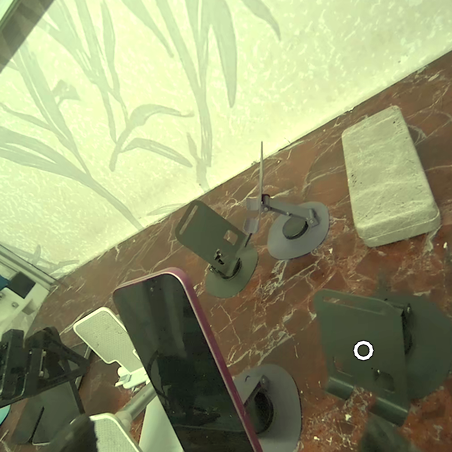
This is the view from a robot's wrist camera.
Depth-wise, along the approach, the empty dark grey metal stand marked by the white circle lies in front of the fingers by 9.6 cm.
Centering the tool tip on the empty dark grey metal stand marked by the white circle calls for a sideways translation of 9.2 cm right.
